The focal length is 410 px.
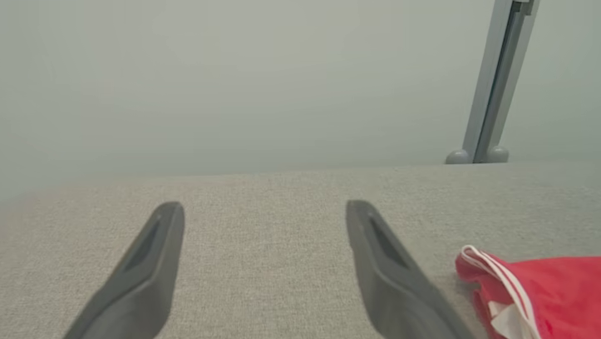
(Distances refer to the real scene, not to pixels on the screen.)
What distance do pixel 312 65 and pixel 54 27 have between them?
0.393 m

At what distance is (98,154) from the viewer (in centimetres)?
67.9

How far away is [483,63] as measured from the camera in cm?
68.7

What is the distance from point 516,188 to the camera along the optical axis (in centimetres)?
39.9

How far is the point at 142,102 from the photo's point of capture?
647mm

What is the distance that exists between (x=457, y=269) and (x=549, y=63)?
0.582 metres

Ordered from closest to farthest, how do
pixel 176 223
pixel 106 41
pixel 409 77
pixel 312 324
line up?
pixel 176 223 < pixel 312 324 < pixel 106 41 < pixel 409 77

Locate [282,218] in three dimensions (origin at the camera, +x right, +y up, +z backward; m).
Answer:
(-0.016, -0.043, -0.351)

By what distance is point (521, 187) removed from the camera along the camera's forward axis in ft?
1.308

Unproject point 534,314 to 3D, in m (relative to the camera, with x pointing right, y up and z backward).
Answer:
(0.124, -0.077, -0.218)

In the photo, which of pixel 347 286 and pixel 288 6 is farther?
pixel 288 6

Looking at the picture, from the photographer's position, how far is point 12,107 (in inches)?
24.49

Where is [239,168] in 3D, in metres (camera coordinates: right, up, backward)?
(-0.108, 0.001, -0.719)

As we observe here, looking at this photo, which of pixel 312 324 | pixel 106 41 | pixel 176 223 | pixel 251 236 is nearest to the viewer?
pixel 176 223

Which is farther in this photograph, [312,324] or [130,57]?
[130,57]

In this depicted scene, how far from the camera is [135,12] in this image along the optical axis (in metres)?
0.583

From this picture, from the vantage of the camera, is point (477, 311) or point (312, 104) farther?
point (312, 104)

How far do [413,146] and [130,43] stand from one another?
50.3 cm

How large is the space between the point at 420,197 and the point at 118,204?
0.941 ft

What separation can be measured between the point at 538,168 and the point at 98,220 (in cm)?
44.5

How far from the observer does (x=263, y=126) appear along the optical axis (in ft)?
2.265

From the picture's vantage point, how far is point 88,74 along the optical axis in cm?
61.4

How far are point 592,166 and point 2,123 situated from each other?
2.725 feet
